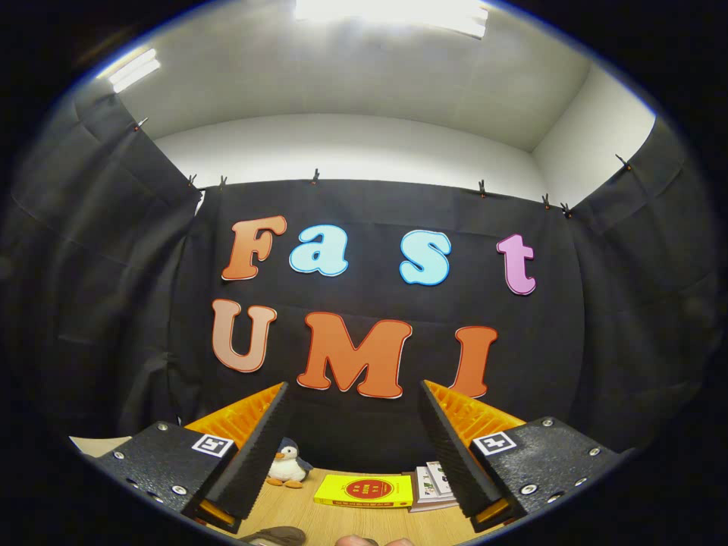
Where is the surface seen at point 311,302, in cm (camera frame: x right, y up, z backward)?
(-19.3, -12.5, -89.2)

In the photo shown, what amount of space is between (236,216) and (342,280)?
71.1cm

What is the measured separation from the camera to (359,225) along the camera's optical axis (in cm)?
99.1

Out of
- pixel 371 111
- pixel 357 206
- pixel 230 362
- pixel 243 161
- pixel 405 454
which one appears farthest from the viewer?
pixel 371 111

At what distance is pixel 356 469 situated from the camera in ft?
2.066

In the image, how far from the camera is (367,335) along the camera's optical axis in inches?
32.45

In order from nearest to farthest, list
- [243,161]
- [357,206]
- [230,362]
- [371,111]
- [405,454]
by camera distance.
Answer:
[405,454] → [230,362] → [357,206] → [243,161] → [371,111]

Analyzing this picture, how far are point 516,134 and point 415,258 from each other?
8.355 ft

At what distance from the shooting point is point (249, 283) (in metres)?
0.960

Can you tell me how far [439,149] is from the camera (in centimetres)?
201.0

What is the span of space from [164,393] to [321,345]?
0.845m

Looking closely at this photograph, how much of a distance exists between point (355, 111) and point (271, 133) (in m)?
0.907

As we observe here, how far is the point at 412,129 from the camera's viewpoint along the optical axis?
2.098 metres

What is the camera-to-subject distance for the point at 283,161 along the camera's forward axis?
181.9 cm

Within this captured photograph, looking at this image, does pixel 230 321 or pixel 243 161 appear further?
pixel 243 161

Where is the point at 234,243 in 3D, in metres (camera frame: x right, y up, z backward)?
(-0.599, 0.162, -1.045)

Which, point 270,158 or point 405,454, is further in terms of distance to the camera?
point 270,158

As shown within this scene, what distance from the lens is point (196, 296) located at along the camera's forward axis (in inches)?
38.68

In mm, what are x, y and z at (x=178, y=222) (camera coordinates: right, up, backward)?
(-1005, 330, -1060)

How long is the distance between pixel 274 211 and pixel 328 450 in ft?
3.895

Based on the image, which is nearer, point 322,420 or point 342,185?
point 322,420

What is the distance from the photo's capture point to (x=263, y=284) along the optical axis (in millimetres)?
948

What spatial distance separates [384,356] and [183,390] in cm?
96.8
